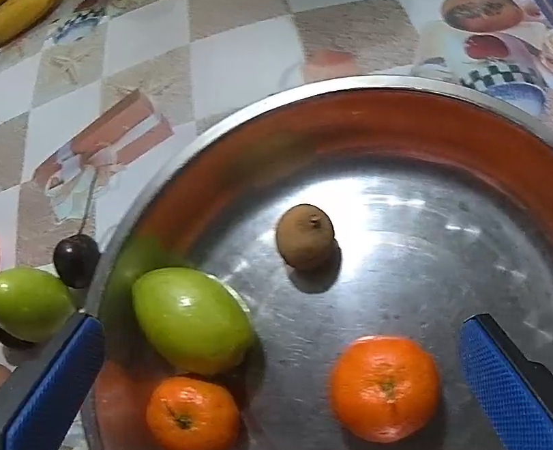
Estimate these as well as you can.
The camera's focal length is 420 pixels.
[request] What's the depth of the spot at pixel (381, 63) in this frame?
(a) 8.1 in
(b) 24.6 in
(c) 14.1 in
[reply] a
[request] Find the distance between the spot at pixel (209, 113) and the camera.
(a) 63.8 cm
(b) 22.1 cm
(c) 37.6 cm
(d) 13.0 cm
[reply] b
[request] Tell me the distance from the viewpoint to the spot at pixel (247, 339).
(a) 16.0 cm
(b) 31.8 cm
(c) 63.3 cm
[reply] a
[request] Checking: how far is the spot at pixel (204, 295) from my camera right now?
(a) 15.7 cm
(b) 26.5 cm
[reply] a
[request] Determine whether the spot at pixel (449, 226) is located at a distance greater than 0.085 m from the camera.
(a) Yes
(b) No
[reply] a
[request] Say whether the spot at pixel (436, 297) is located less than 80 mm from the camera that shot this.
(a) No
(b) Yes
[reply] a
